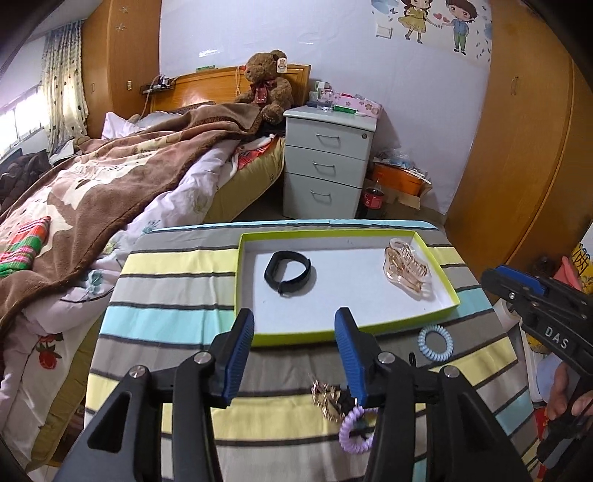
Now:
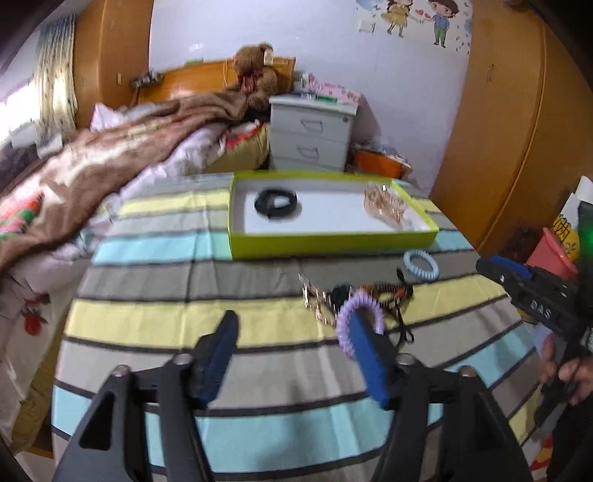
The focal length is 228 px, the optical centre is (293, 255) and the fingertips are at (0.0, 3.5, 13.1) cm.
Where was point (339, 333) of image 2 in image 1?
[341, 439]
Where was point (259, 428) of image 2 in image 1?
out of view
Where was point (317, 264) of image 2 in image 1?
[328, 352]
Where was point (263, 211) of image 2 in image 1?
[274, 285]
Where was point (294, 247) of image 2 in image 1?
[305, 338]
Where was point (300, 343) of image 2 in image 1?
[306, 438]
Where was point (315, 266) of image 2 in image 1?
[325, 355]
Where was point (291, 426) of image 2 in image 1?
out of view
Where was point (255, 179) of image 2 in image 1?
[266, 237]
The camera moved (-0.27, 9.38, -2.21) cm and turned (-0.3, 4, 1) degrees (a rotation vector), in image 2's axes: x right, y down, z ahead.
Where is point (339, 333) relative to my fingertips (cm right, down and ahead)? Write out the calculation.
In image 1: (341, 439)
Lens distortion: too large to triangulate
Depth by eye ≈ 17.1 cm
Right of the camera ≈ 3.7 cm
Down from the camera ≈ 6.2 cm
Offset = (right, down, depth) - fingertips = (3.7, 6.2, 17.1) - (0.0, 3.5, 13.1) = (3.7, 2.7, 4.0) cm
If I closed now, would that point be between the fingertips? no
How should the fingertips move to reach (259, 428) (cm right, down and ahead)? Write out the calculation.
In image 1: out of view, so can't triangulate
Depth by eye ≈ 12.8 cm
Right of the camera ≈ -2.4 cm
Down from the camera ≈ 12.4 cm
Offset = (right, down, depth) - fingertips = (-2.4, 12.4, 12.8) - (0.0, 3.5, 13.1) = (-2.4, 8.9, -0.3) cm
If I closed now, would that point be between the fingertips? no
